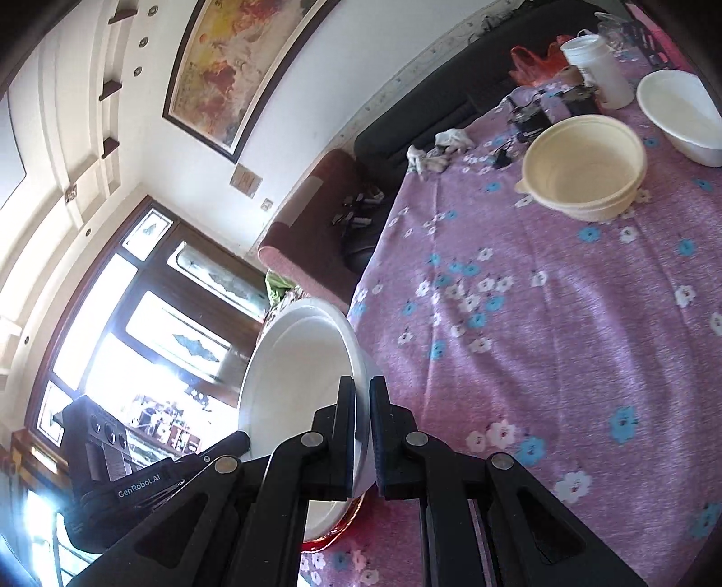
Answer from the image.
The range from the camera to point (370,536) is 19.0 cm.
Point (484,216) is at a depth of 32.9 cm.
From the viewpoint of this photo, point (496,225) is 29.8 cm away.
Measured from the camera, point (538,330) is 19.6 cm away.
